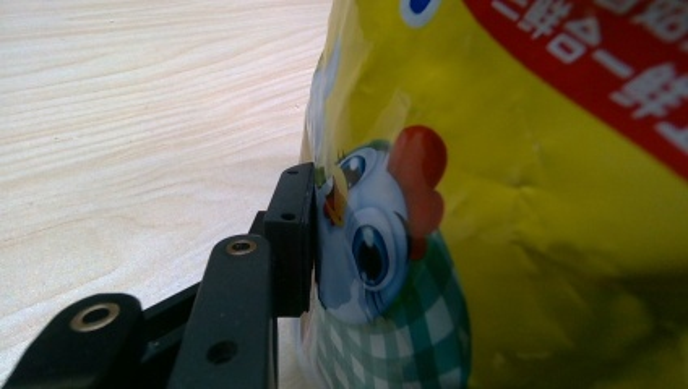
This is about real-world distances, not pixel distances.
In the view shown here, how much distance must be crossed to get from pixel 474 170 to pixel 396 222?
18 mm

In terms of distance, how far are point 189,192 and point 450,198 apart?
0.133m

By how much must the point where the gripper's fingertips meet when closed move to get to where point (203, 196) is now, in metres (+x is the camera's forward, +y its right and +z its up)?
(0.045, -0.072, 0.001)

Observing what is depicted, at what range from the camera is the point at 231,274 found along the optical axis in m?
0.070

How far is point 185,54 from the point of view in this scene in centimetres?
22.8

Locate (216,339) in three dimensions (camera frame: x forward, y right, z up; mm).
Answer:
(55, -20, -23)

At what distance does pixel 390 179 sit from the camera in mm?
67

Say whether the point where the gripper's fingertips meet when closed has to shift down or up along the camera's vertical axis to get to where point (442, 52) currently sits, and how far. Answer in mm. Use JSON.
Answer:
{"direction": "up", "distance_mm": 25}

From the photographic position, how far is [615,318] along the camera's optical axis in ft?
0.144

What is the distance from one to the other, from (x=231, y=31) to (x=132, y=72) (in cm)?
8.5

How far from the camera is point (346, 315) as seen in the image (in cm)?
8.1

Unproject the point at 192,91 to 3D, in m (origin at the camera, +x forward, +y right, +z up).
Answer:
(0.205, -0.088, 0.060)

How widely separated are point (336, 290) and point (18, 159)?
15.7 cm

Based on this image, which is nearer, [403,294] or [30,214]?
[403,294]

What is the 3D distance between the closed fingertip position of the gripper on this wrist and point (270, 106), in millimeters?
125

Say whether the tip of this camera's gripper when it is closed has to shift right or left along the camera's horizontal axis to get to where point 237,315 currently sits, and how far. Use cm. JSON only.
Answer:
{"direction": "left", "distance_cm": 2.8}

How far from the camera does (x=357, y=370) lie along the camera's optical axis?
0.259 ft

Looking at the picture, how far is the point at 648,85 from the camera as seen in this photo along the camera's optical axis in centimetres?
3.9

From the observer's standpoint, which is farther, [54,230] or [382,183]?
[54,230]

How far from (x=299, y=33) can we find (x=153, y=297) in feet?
0.756

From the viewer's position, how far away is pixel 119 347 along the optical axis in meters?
0.054

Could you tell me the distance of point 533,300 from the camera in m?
0.048

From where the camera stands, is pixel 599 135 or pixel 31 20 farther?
pixel 31 20

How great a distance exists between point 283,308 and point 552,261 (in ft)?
0.207

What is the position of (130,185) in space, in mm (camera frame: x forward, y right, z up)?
(153, -93, 4)

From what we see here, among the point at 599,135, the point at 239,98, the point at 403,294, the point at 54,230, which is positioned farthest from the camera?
the point at 239,98

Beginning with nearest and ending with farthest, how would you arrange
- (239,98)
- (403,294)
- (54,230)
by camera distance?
1. (403,294)
2. (54,230)
3. (239,98)
